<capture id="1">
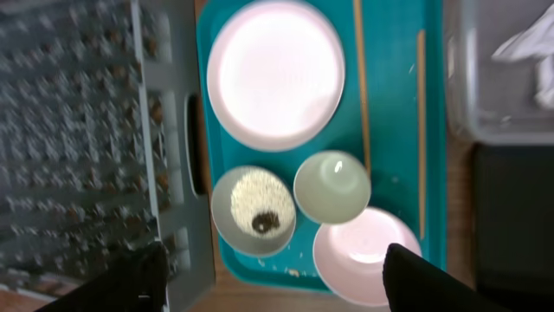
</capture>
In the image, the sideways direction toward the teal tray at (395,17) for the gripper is right.
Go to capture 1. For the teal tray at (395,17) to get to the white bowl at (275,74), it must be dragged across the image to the left.
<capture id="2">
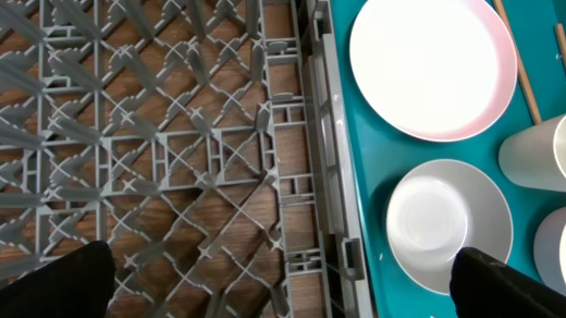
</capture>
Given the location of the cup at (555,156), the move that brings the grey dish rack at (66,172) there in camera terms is 42 centimeters right, 2 centimeters up and 1 centimeter back.
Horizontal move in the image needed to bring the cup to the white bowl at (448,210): left.
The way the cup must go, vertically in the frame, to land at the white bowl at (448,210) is down.
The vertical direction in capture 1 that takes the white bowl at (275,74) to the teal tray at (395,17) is up.
